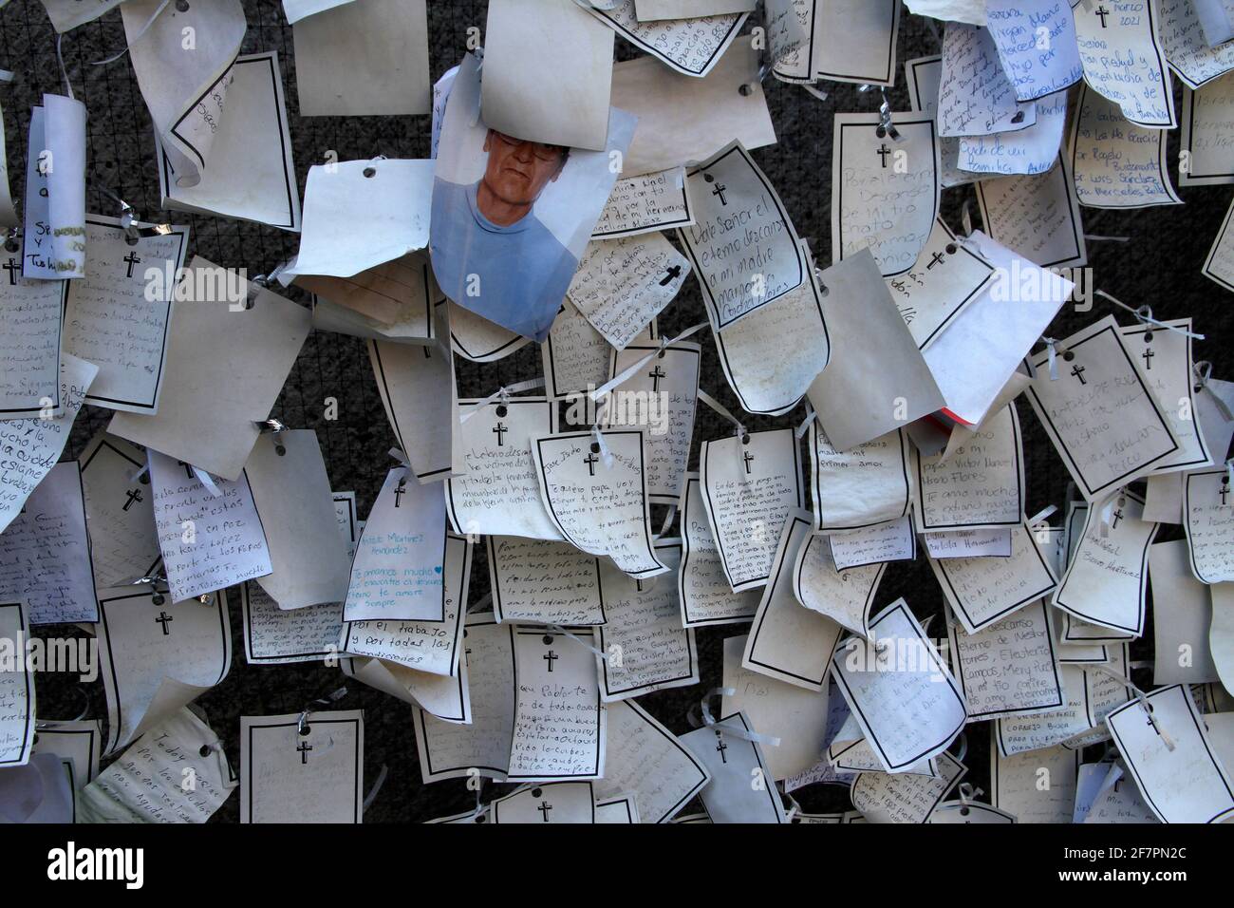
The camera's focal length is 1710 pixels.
distance from camera to the small paper card with cross at x=126, y=311:
1.15 m.
the white zip tie at x=643, y=361 range from camera:
1.24 m.
range to point x=1111, y=501:
1.34 m.
point x=1098, y=43 z distance from camera:
1.23 m.
true distance the white zip tie at x=643, y=361 to the small paper card with cross at x=126, y=311:
0.36 m.
point x=974, y=649 observed depth:
1.35 m.
distance from camera to point x=116, y=663:
1.23 m.
